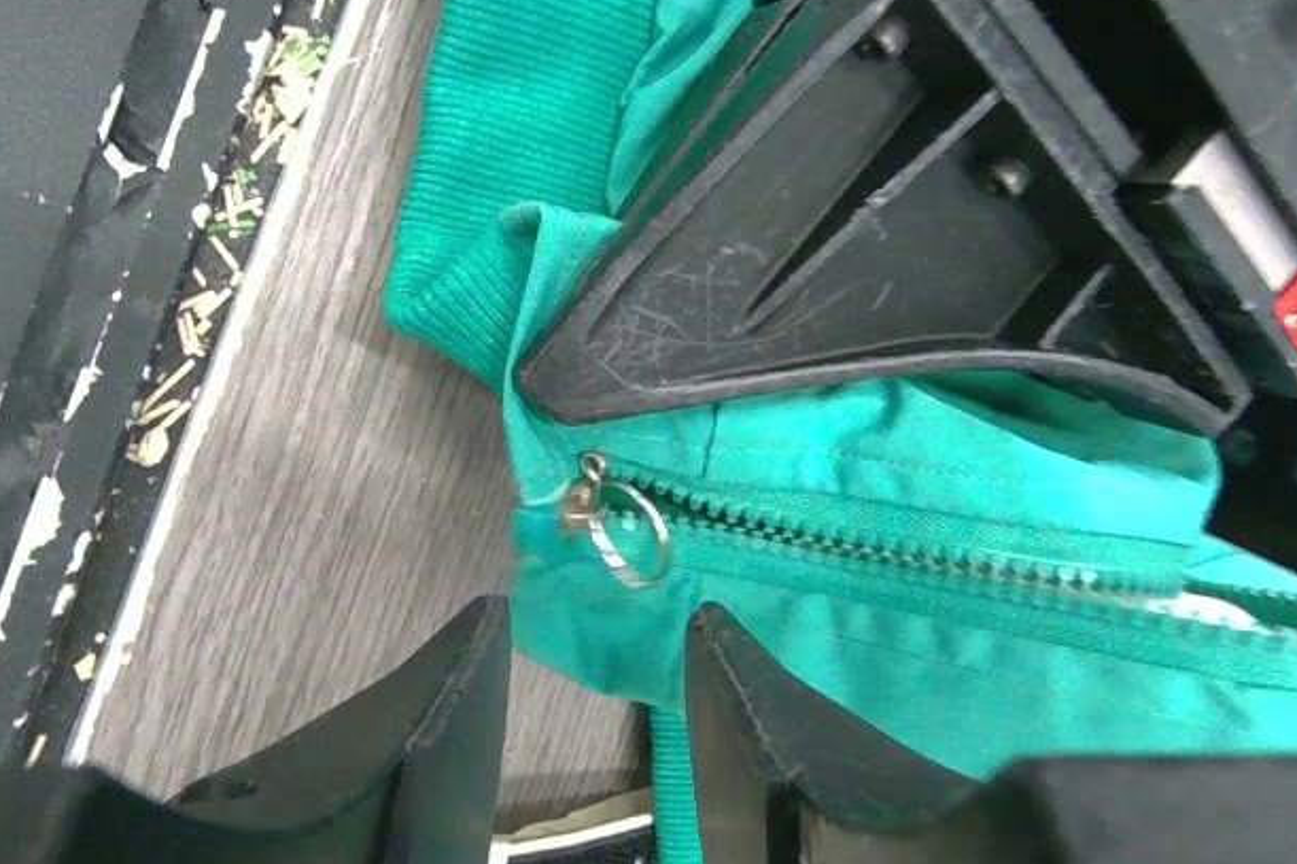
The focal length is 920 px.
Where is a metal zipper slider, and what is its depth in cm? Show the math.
Location: (580, 506)
Edge pixels: (574, 482), (667, 571)
Apparent size = sqrt((667 - 574)^2 + (571 - 482)^2) = 129 px
Real size: about 2.2 cm
Depth = focal length * real size / apparent size = 920 * 2.2 / 129 = 15.7 cm
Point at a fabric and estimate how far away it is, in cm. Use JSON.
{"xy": [937, 527], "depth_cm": 14.4}
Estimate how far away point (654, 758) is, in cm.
21.6
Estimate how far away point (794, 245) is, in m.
0.14
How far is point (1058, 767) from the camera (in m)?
0.04
